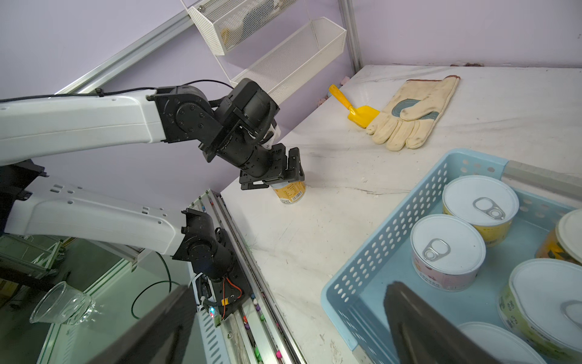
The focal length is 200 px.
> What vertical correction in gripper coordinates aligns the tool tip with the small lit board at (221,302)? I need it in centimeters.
Down 29.2 centimeters.
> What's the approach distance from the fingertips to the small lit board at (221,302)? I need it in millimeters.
191 millimeters.
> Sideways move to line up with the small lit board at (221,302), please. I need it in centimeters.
Left 13.2 centimeters.
